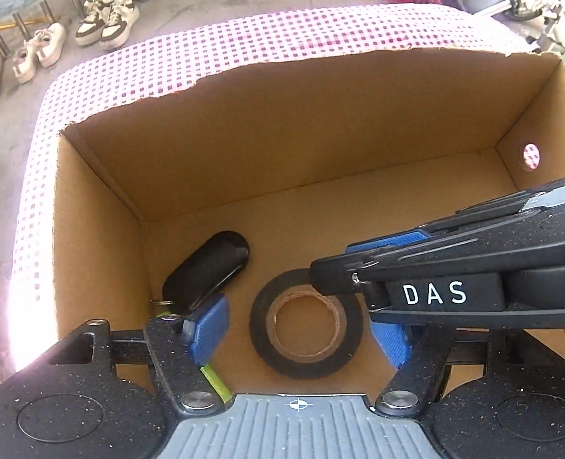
**please estimate depth for point (270, 342)
Use cm. Return JSON.**
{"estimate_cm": 18.3}

**Compare the depth of point (369, 41) and point (348, 406); which is closer to the camera? Return JSON.**
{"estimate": "point (348, 406)"}

**Of point (175, 253) and point (207, 34), which lies nearer to the camera? Return JSON.**
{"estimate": "point (175, 253)"}

**Tell me if point (112, 382) is farther away than point (394, 191). Return JSON.**
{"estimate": false}

**From point (207, 34), how far is point (270, 342) in cm? Return JSON.**
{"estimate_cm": 29.4}

**Point (369, 41) from point (394, 191), distance in cm? Return JSON.**
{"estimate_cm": 17.1}

